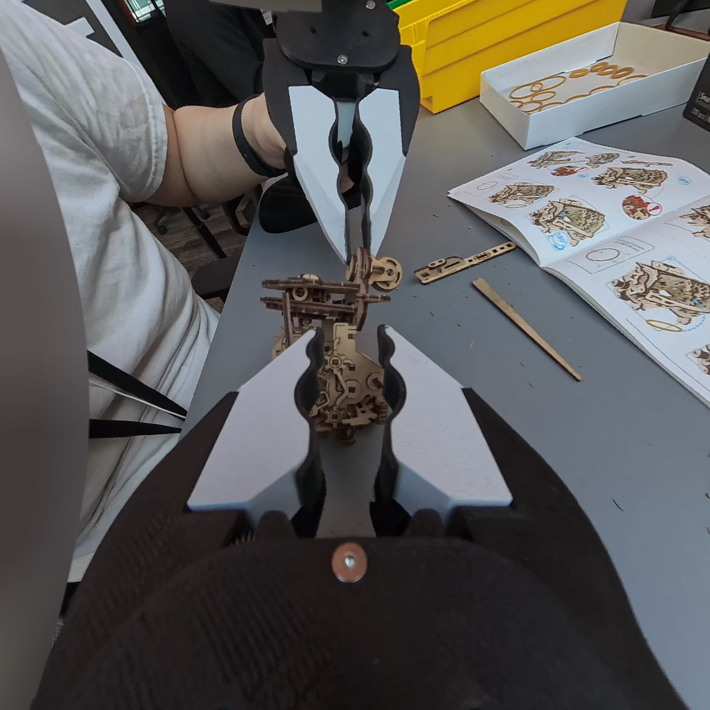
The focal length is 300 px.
Operator: By how much does the camera's distance to the open instruction booklet near 614,230 exceed its distance to the part-built wooden gear model near 345,384, in m?
Robot: 0.072 m
Operator: What is the direct line distance between the grey table near 592,451 and the part-built wooden gear model near 345,384, in m?
Robot: 0.130 m
Operator: camera to the grey table near 592,451 distance pls
[m]
Robot: 0.152 m
Operator: camera-to-point at 610,94 minus camera-to-point at 452,388, in m?
Robot: 0.194 m
Operator: depth of the point at 101,258
[m]
Robot: 0.247 m
